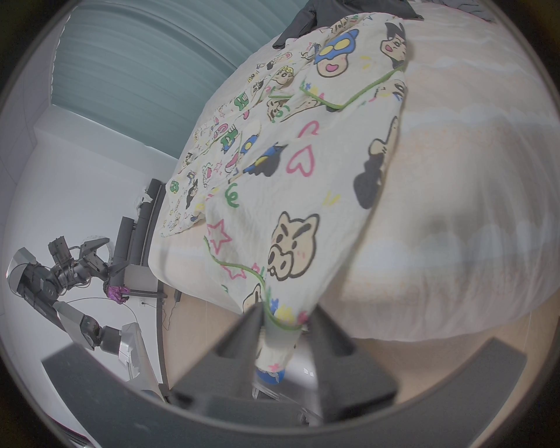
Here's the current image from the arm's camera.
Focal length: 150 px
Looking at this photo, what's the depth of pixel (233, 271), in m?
0.170 m.
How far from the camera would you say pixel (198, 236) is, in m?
0.208 m.
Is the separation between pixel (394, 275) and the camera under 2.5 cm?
No.
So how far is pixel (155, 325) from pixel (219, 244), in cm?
256.3 cm.
